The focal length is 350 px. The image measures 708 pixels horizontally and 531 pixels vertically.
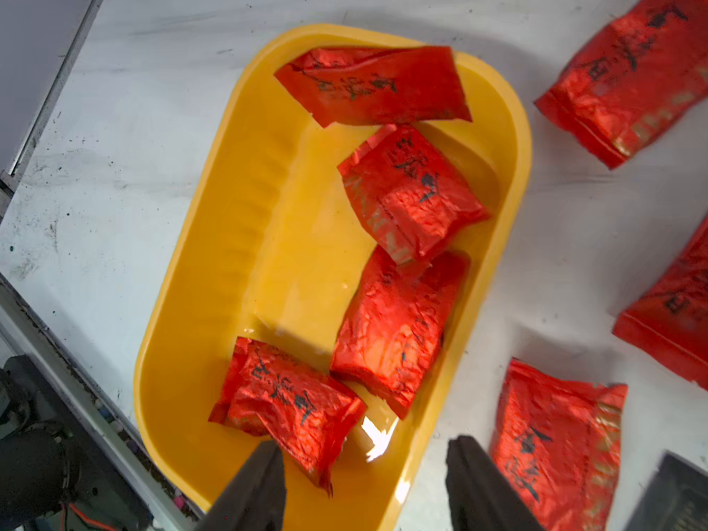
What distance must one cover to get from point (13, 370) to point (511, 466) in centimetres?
41.8

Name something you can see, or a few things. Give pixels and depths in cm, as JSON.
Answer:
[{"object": "shallow yellow plastic storage box", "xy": [245, 220], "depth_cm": 23.8}]

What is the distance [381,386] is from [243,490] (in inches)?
5.53

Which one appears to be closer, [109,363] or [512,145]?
[512,145]

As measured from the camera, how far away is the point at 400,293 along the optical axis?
0.204m

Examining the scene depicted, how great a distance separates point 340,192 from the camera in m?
0.243

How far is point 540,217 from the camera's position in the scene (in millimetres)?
204

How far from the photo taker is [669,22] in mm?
167

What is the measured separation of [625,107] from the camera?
0.566ft

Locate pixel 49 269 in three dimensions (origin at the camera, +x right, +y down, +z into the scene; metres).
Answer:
(-0.287, 0.003, 0.341)

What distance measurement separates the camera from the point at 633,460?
18.4cm

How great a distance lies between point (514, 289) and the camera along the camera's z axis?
206 millimetres

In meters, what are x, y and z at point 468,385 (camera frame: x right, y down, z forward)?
(0.069, 0.066, 0.213)

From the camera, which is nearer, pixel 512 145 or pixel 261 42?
pixel 512 145

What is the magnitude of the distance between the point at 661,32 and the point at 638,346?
0.145 m

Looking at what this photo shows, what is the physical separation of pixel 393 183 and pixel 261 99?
9.3 centimetres

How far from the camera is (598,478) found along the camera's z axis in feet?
0.552

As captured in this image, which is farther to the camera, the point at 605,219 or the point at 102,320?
the point at 102,320
